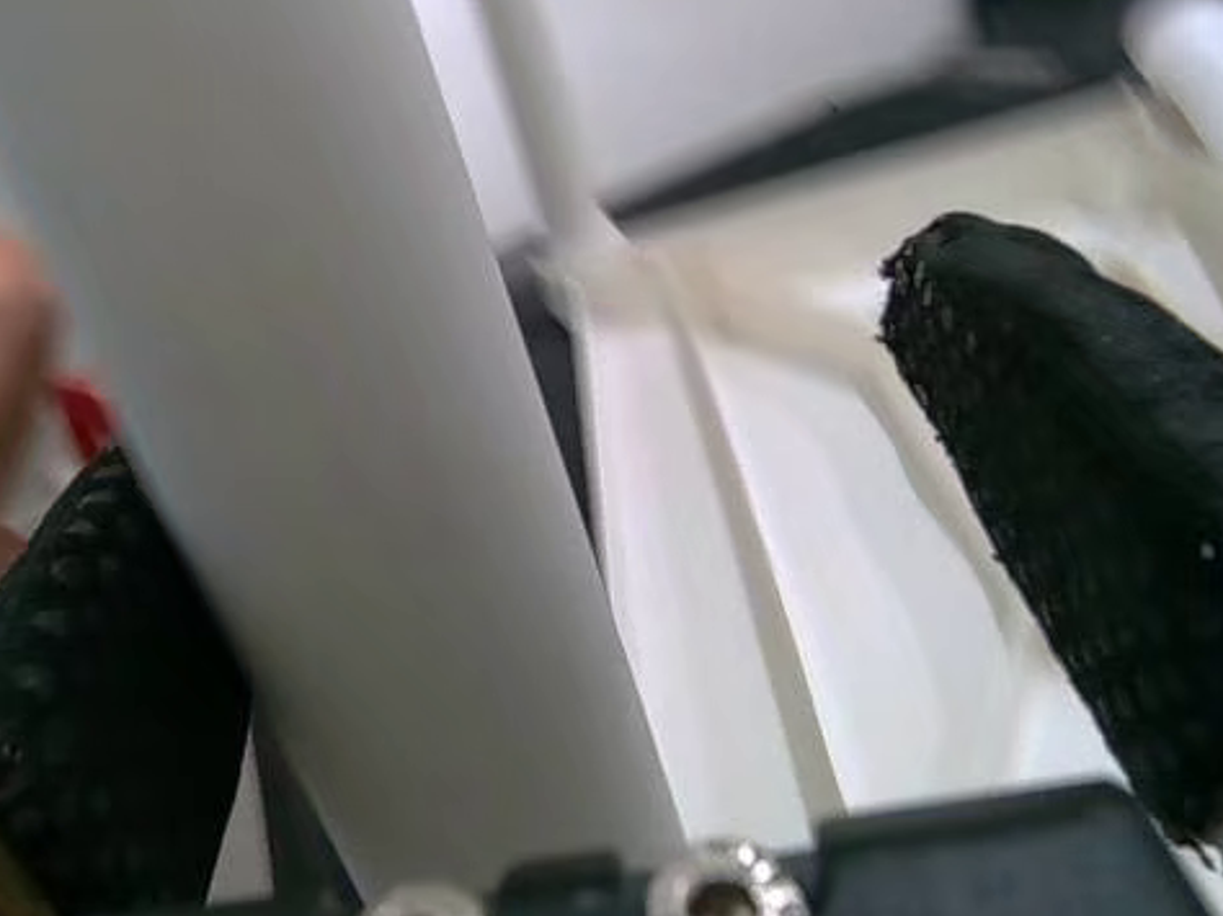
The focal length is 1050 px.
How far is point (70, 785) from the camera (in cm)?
6.4
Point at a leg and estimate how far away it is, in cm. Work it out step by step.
Pixel: (248, 316)
Edge pixels: (100, 361), (470, 184)
Apparent span = √((470 - 100)² + (361 - 184)²) = 410 px
Actual span ≈ 2.7 cm
Depth = focal length · actual span / apparent span = 1050 · 2.7 / 410 = 6.9 cm
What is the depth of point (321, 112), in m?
0.07
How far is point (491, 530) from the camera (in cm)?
7.4
